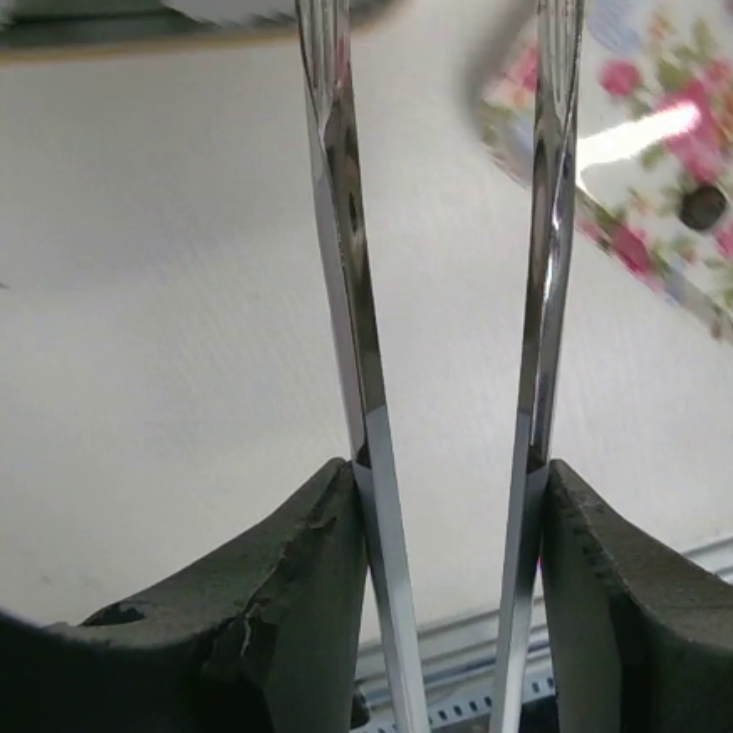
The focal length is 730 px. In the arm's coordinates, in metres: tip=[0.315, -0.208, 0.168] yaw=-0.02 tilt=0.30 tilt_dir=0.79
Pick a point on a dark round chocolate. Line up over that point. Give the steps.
Dark round chocolate: pixel (701, 203)
Going straight down, the gripper lands at: (375, 181)
Error right in the picture ≈ 0.124 m
Error up in the picture ≈ -0.015 m
Picture right, in the arm's axes = (cos(yaw), sin(yaw)) = (cos(-0.02), sin(-0.02)) = (1.000, -0.020)
Picture up, in the arm's axes = (-sin(yaw), cos(yaw)) = (0.020, 1.000)
Move = error right × picture right + error up × picture up = 0.124 × (1.000, -0.020) + (-0.015) × (0.020, 1.000) = (0.124, -0.017) m
Goal = tip + move = (0.315, -0.208) + (0.124, -0.017) = (0.439, -0.225) m
Length of the move = √(0.124² + (-0.017)²) = 0.125 m
Already lined up (within 0.02 m)? 0.125 ≥ 0.02, so no
